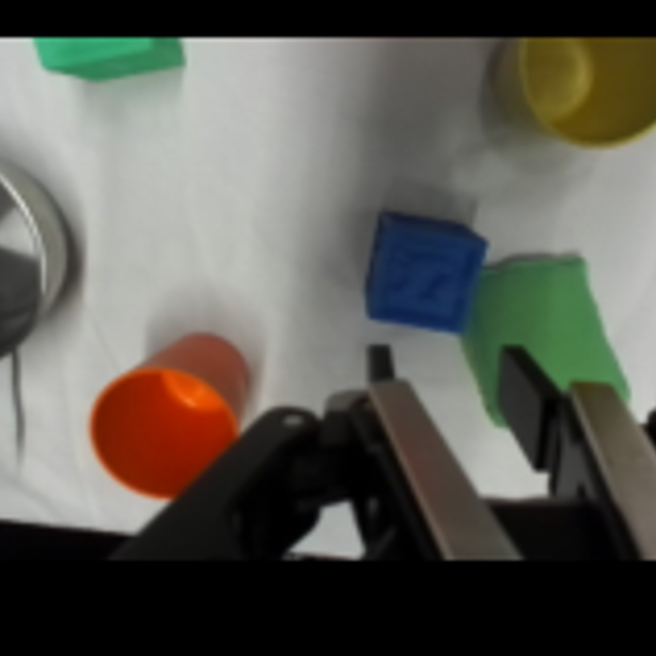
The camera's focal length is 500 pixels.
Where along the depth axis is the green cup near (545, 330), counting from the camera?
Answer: ~291 millimeters.
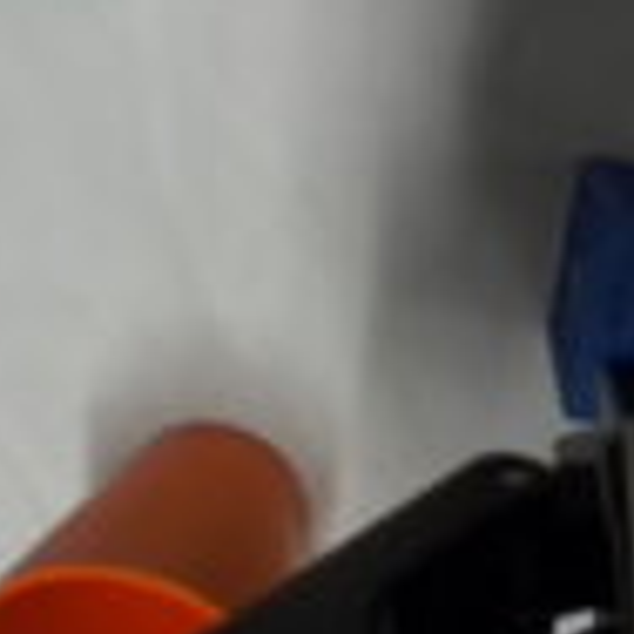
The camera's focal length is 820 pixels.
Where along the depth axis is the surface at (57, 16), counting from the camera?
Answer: ~236 millimeters.
